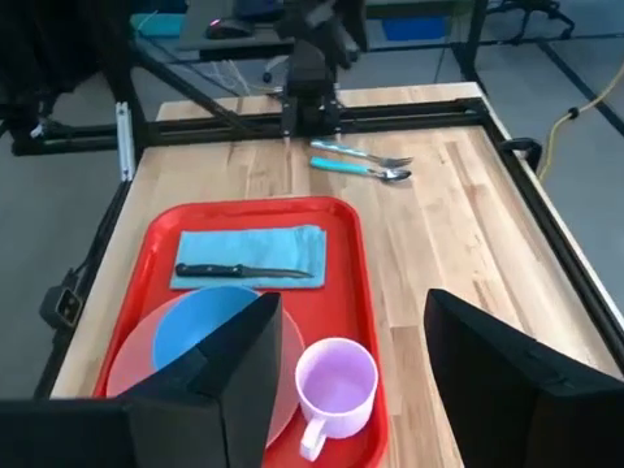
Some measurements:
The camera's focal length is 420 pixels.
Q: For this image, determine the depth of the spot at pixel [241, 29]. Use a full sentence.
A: The distance from the camera to the spot at pixel [241, 29] comes out to 1097 mm.
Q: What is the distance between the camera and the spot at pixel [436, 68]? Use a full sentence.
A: The distance between the lens and the spot at pixel [436, 68] is 2802 mm.
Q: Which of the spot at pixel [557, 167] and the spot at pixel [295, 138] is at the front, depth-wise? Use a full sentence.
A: Of the spot at pixel [557, 167] and the spot at pixel [295, 138], the one in front from the camera's view is the spot at pixel [295, 138].
